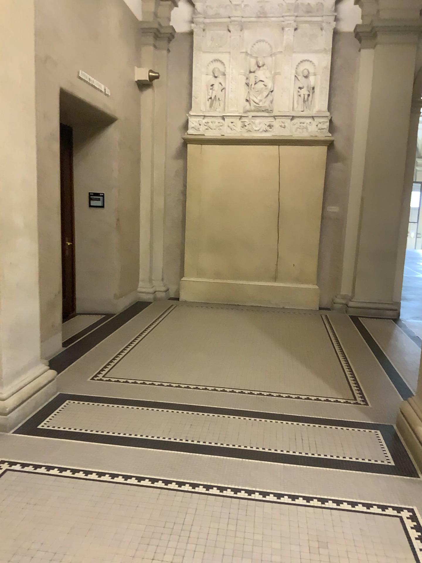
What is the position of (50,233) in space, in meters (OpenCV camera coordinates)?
(-1.55, -0.41, 4.55)

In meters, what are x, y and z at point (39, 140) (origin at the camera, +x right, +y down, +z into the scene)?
(-1.53, -1.21, 4.22)

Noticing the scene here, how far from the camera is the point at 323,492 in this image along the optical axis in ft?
8.58

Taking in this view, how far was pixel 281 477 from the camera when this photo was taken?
2770 millimetres

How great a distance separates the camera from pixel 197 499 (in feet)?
8.28

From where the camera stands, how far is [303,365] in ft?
15.6

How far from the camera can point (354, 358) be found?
16.3ft

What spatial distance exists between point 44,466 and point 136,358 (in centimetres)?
202

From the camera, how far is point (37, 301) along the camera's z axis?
12.9 ft

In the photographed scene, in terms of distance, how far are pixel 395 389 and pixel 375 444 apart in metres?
1.13

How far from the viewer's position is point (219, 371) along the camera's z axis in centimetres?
454

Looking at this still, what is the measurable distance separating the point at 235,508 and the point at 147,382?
6.22 ft

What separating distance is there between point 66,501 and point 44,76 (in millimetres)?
3175

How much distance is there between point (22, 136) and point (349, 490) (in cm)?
307

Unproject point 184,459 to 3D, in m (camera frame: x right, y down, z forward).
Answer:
(-0.16, 1.16, 2.94)

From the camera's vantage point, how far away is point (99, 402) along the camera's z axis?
12.2ft

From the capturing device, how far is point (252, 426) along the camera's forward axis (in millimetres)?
3416

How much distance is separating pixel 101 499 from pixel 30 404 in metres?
1.27
